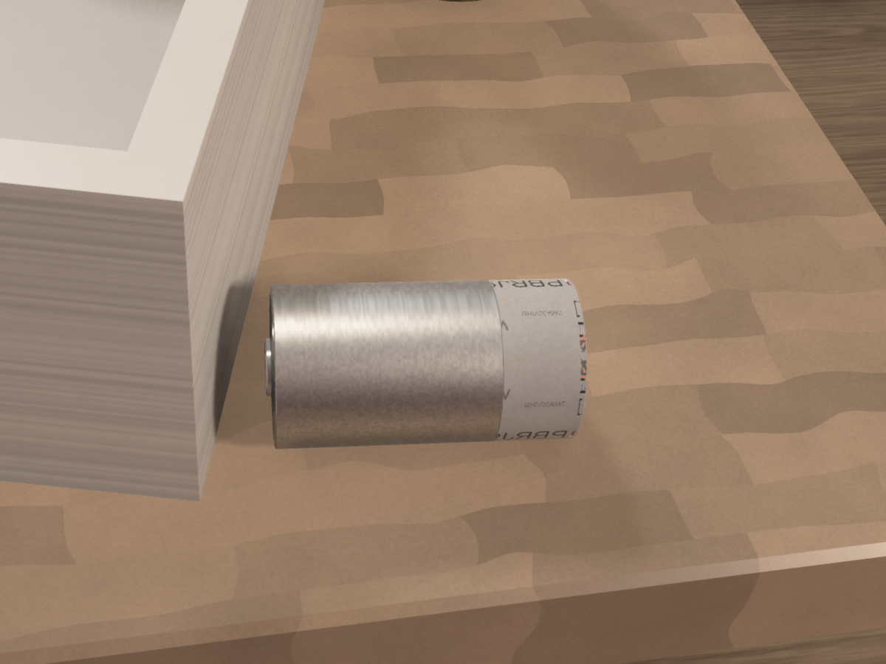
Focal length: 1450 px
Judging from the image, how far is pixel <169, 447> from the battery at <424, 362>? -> approximately 51 mm
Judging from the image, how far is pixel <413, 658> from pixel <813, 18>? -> approximately 1617 mm
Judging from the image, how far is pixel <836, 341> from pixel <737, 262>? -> approximately 33 mm
